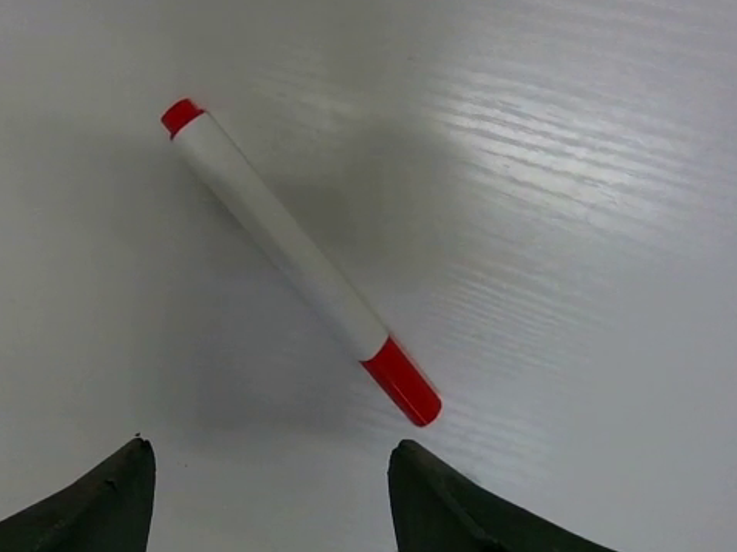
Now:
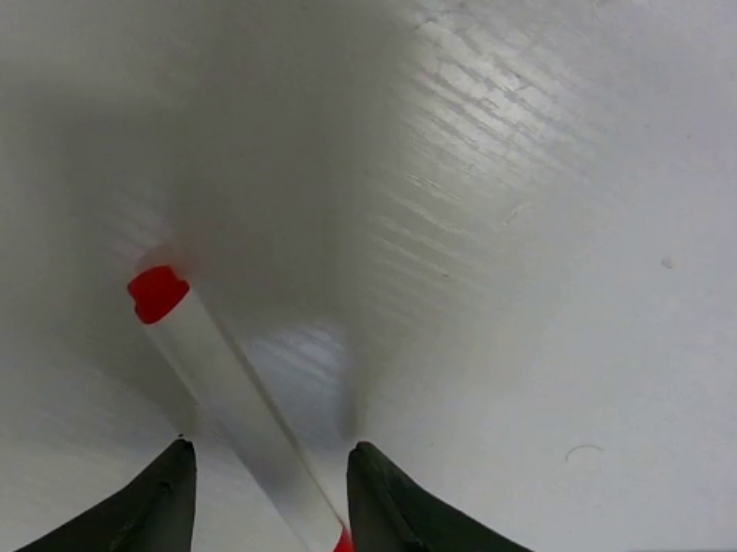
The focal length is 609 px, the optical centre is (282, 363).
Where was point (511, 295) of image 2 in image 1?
[479, 57]
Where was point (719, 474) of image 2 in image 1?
out of view
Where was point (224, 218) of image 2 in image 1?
[243, 52]
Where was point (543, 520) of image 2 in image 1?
[603, 303]
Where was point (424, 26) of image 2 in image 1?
out of view
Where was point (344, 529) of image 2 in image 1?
[411, 345]
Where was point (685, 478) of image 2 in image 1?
[734, 220]
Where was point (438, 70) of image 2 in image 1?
out of view
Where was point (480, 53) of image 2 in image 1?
out of view
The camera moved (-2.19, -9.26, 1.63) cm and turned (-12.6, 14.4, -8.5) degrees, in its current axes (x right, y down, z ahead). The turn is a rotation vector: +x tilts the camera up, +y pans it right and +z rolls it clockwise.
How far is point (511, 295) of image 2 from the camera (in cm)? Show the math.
In image 1: (479, 57)
Lens distortion: small
Without the rotation = (479, 57) rotated by (12.6, -14.4, 8.5) degrees = (391, -82)
Shift in y = -82 - 295 = -377 px
Pixels from centre = -82 - 363 = -445 px
Depth = (focal length * move down - pixels from centre * move ahead) / shift = (609 * (-9.26) - (-445) * 1.63) / (-377) = (-5639.34 - (-725.35)) / (-377) = -4913.99 / (-377) = 13.0 cm
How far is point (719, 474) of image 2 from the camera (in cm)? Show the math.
In image 1: out of view, so can't triangulate
Estimated depth ~ 16.1 cm
